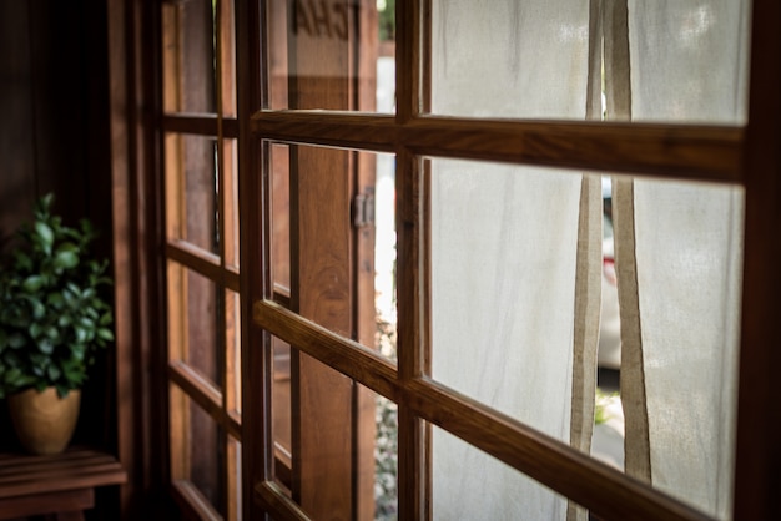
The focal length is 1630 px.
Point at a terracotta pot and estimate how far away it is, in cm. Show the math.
Position in the image: (44, 419)
Opposite edges: (11, 416), (75, 420)
Apparent size = sqrt((75 - 11)^2 + (420 - 416)^2) = 64 px
Physical size: about 13.4 cm
Distance = focal length * physical size / apparent size = 1630 * 13.4 / 64 = 341.3 cm
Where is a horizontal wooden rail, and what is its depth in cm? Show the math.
Position in the image: (528, 141)
Opposite edges: (255, 122), (741, 156)
Apparent size = sqrt((741 - 255)^2 + (156 - 122)^2) = 487 px
Physical size: about 48.4 cm
Distance = focal length * physical size / apparent size = 1630 * 48.4 / 487 = 162.0 cm
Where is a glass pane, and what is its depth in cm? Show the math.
Position in the image: (683, 334)
Opposite edges: (675, 185), (693, 504)
Apparent size = sqrt((693 - 675)^2 + (504 - 185)^2) = 320 px
Physical size: about 32.6 cm
Distance = focal length * physical size / apparent size = 1630 * 32.6 / 320 = 166.1 cm
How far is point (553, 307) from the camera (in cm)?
184.8
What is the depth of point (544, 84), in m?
1.826
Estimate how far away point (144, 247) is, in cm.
340.7
